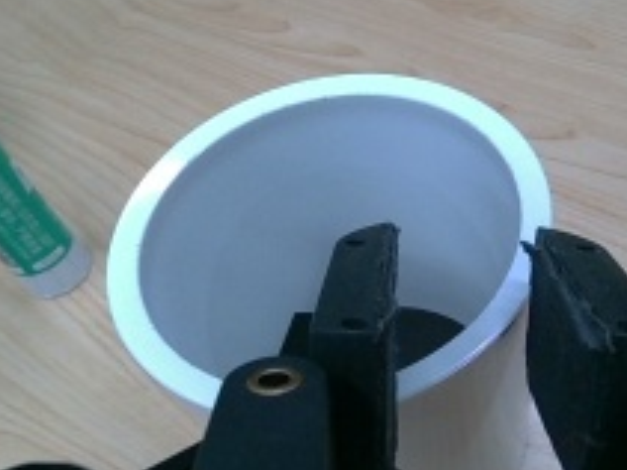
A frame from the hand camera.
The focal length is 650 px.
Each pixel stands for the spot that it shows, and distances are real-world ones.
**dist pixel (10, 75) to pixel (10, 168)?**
About 0.173 meters

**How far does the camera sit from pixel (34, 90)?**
About 0.363 meters

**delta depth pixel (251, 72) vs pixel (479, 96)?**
About 0.050 meters

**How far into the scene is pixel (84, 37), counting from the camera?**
About 0.389 meters

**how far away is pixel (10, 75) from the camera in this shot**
About 0.379 meters

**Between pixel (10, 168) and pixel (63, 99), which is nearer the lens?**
Pixel (10, 168)

